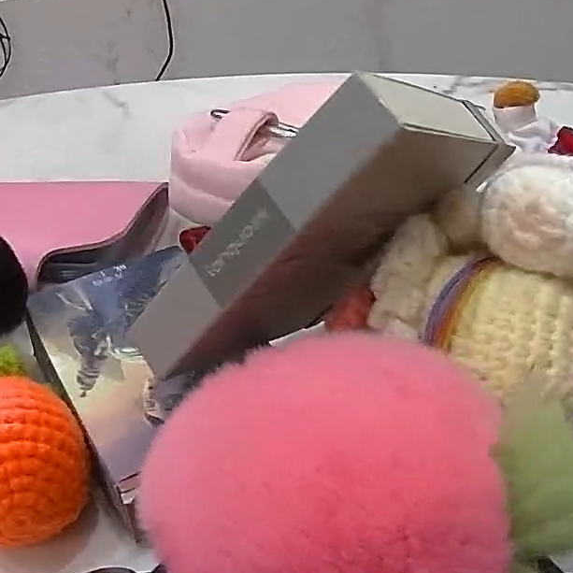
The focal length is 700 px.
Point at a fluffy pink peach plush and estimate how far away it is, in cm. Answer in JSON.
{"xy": [322, 532], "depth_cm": 10.1}
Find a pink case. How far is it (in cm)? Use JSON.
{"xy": [50, 214], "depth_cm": 24.6}
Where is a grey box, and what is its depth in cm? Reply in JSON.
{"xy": [322, 222], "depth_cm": 13.1}
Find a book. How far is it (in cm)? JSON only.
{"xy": [96, 336], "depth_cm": 19.5}
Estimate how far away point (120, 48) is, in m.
1.23
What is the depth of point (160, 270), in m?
0.22
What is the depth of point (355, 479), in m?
0.10
